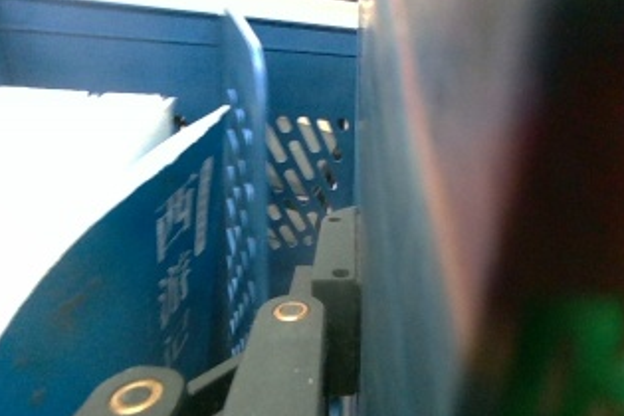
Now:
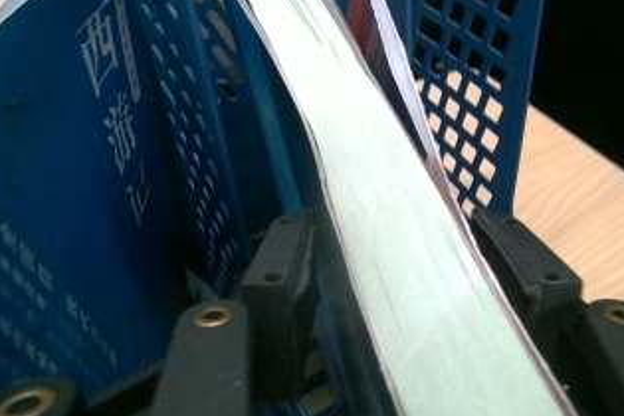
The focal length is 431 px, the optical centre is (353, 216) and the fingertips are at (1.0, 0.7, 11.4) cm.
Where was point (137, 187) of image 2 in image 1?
[176, 335]
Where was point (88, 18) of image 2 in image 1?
[170, 196]
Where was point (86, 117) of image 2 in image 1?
[142, 284]
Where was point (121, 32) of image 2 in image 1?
[200, 198]
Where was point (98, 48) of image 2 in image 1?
[173, 218]
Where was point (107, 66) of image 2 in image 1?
[178, 230]
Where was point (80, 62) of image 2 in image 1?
[151, 235]
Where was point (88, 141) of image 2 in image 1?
[137, 307]
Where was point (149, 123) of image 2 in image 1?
[206, 270]
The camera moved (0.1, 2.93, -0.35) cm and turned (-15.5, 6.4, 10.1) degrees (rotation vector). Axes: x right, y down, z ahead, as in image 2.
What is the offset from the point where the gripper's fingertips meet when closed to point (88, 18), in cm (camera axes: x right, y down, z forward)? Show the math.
Match in image 1: (170, 196)
Lens distortion: small
Without the rotation = (170, 196) rotated by (15.5, -6.4, -10.1) degrees = (89, 112)
Parallax in y = 112 - 18 = 94 px
Pixels from centre = 112 - 216 = -104 px
Depth = (focal length × move down - pixels from centre × move ahead) / parallax = (431 × 2.93 - (-104) × (-0.35)) / 94 = (1262.83 - 36.4) / 94 = 1226.43 / 94 = 13.0 cm
Right of the camera = (x - centre x) × depth / focal length = (88 - 353) × 13.0 / 431 = -8.0 cm
Down from the camera = (y - centre y) × depth / focal length = (18 - 216) × 13.0 / 431 = -6.0 cm
Offset = (right, down, depth) - fingertips = (-8.0, -6.0, 13.0) - (1.0, 0.7, 11.4) = (-9.0, -6.7, 1.6) cm
Between the fingers? no
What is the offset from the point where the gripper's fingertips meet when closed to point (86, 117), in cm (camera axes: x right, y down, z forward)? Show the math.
Match in image 1: (142, 284)
Lens distortion: small
Without the rotation = (142, 284) rotated by (15.5, -6.4, -10.1) degrees = (89, 210)
Parallax in y = 210 - 117 = 93 px
Pixels from centre = 210 - 216 = -6 px
Depth = (focal length × move down - pixels from centre × move ahead) / parallax = (431 × 2.93 - (-6) × (-0.35)) / 93 = (1262.83 - 2.1) / 93 = 1260.73 / 93 = 13.6 cm
Right of the camera = (x - centre x) × depth / focal length = (86 - 353) × 13.6 / 431 = -8.4 cm
Down from the camera = (y - centre y) × depth / focal length = (117 - 216) × 13.6 / 431 = -3.1 cm
Offset = (right, down, depth) - fingertips = (-8.4, -3.1, 13.6) - (1.0, 0.7, 11.4) = (-9.4, -3.8, 2.2) cm
Between the fingers? no
